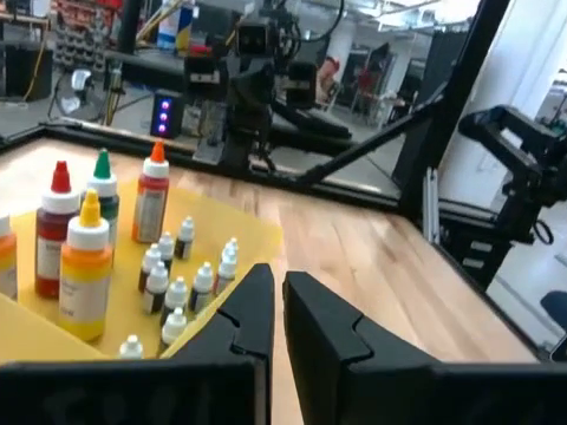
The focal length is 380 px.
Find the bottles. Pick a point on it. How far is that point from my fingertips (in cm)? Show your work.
Where the fingertips would meet: at (283, 283), depth: about 11.0 cm
Bottles: at (85, 266), depth: about 27.5 cm
Forward = object depth - fingertip depth = 27.5 - 11.0 = 16.5 cm
Right of the fingertips: about -12.7 cm
Down from the fingertips: about 1.7 cm
Distance = sqrt(forward^2 + right^2 + down^2) = sqrt(16.5^2 + (-12.7)^2 + 1.7^2) = 20.9 cm
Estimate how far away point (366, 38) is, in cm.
363.2
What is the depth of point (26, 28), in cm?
329.8
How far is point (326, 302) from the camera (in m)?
0.080
